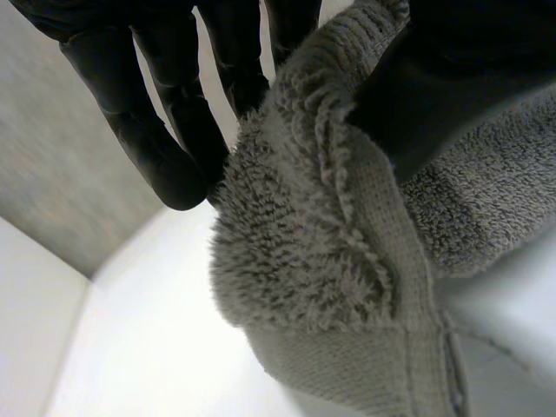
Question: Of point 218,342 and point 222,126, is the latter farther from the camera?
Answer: yes

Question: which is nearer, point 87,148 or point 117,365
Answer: point 117,365

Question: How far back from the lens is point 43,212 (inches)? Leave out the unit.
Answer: 23

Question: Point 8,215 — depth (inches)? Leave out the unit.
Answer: 23

